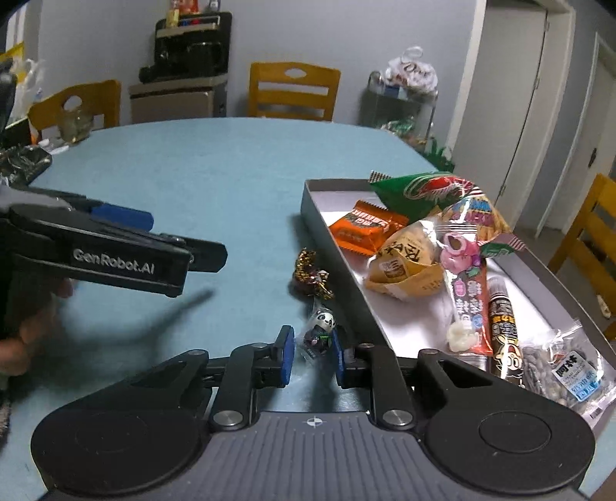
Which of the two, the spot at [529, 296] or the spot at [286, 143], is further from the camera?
The spot at [286, 143].
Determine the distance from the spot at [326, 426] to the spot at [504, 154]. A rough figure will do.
~2.67 metres.
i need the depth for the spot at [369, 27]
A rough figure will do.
~1.11 metres.
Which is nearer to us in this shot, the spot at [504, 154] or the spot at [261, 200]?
The spot at [261, 200].
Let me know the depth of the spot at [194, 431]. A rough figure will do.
~0.05 metres.
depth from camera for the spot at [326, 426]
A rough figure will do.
~0.06 metres.
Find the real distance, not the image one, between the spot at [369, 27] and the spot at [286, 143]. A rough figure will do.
~1.26 metres.
